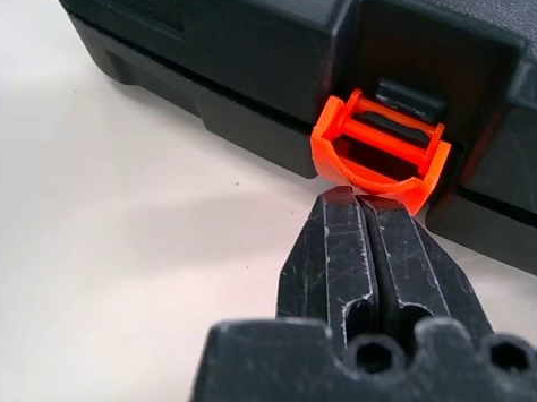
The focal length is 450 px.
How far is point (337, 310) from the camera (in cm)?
6.0
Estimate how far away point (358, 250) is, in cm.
7.1
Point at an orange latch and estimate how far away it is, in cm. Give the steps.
Location: (358, 154)
Endpoints: (317, 123), (439, 174)
Size in the image = √((439 - 317)² + (174 - 123)²) = 132 px
Real size ≈ 2.9 cm
Depth = focal length · real size / size in the image = 450 · 2.9 / 132 = 9.9 cm
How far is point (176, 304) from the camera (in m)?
0.116
